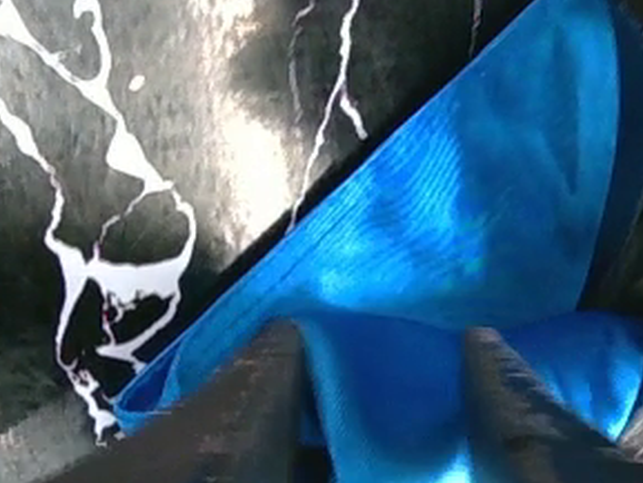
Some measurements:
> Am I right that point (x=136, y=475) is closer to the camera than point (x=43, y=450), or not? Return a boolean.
True
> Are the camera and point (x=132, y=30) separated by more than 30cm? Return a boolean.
False
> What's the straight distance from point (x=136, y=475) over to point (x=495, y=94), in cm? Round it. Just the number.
13
